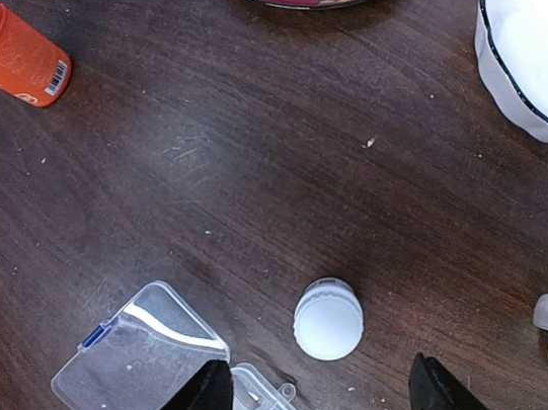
(1) What distance is the orange bottle from the robot's fingertips? Report lengths in cm.
Solution: I'd put it at 27.0 cm.
